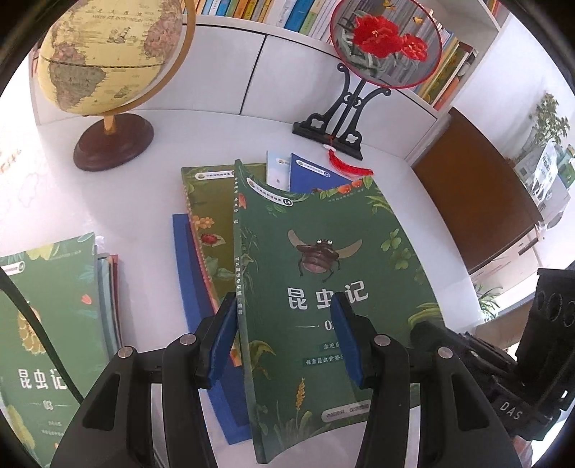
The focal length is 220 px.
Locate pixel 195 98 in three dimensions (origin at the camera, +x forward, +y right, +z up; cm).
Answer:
(31.9, -16.3, 25.8)

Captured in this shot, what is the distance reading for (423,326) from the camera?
0.399 ft

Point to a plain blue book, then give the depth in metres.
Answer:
[187, 274], 0.184 metres

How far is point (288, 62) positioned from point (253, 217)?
32.2cm

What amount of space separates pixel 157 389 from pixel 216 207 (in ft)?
0.60

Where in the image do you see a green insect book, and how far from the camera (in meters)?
(323,252), 0.190 meters

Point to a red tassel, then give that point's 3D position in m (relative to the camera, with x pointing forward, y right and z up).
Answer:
(348, 168), at (0.379, 0.117, 0.132)

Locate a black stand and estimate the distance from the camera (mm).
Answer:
(346,109), 349 mm

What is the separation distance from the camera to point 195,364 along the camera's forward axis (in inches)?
2.54

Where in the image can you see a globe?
(108, 54)

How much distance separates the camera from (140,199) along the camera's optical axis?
0.21m

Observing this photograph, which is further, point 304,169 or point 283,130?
point 283,130

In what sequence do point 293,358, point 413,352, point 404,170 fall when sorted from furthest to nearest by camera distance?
point 404,170 → point 293,358 → point 413,352

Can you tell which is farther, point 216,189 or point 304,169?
point 304,169

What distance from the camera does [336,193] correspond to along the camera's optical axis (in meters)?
0.23

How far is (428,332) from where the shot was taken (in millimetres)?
115

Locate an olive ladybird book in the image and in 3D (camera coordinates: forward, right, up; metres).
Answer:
(205,216), at (0.210, -0.079, 0.024)

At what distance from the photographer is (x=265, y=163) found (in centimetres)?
28.7

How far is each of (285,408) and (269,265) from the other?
97 millimetres

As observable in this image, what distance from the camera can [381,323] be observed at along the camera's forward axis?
0.456ft

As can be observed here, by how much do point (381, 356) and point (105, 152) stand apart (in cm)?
34.4

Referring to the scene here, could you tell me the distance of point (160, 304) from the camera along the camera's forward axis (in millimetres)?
165

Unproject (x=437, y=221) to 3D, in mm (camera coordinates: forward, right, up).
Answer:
(431, 360, 43)
